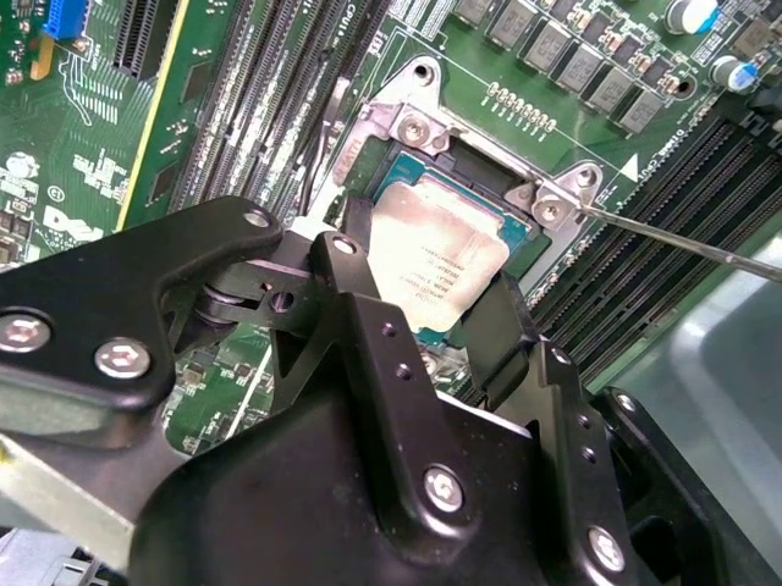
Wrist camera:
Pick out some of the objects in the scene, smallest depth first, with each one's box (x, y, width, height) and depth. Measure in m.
1. green motherboard: [0, 0, 782, 453]; 0.105 m
2. green circuit board: [119, 0, 119, 228]; 0.111 m
3. black memory slot: [114, 0, 63, 81]; 0.118 m
4. cylindrical capacitor: [711, 55, 48, 38]; 0.120 m
5. black memory slot: [341, 0, 51, 79]; 0.122 m
6. green circuit board: [315, 0, 447, 304]; 0.131 m
7. black memory slot: [533, 109, 249, 273]; 0.140 m
8. green circuit board: [0, 1, 154, 260]; 0.141 m
9. green circuit board: [163, 325, 109, 129]; 0.199 m

